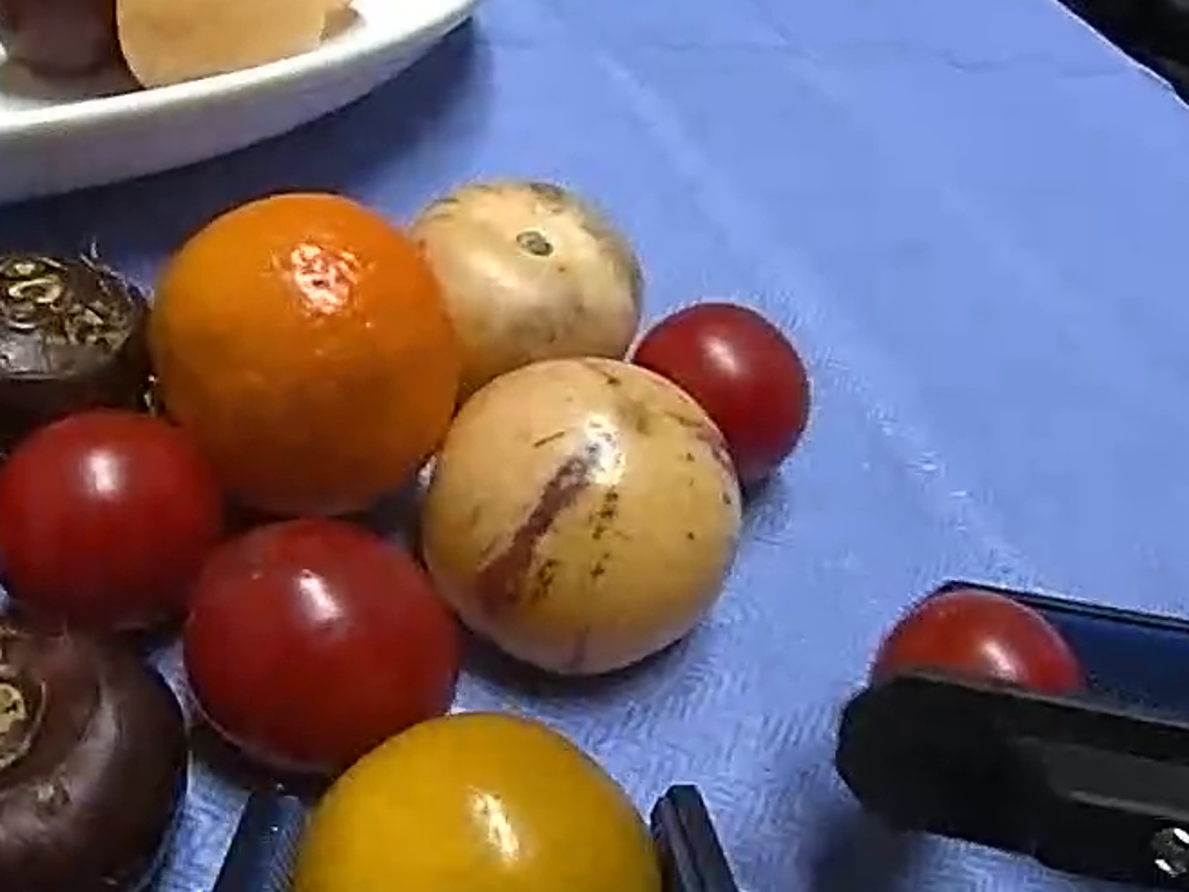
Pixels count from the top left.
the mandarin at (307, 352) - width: 0.038 meters
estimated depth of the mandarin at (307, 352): 0.134 meters
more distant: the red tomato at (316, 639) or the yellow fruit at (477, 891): the red tomato
